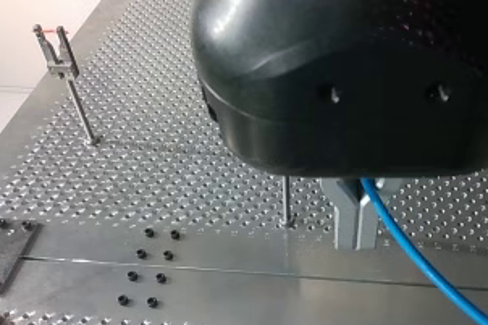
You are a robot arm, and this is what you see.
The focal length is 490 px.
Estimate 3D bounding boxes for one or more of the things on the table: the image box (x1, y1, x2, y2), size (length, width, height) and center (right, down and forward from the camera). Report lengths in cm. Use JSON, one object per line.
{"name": "thin metal rod", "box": [281, 176, 292, 228], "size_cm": [5.4, 1.0, 3.7], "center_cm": [5.2, 4.3, 58.8]}

